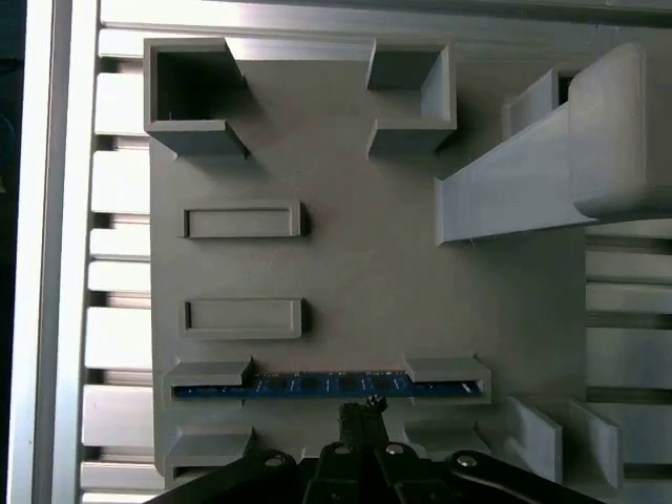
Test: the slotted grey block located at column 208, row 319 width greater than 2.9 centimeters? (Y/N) N
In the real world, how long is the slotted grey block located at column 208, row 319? Best guess, 5.6 centimeters.
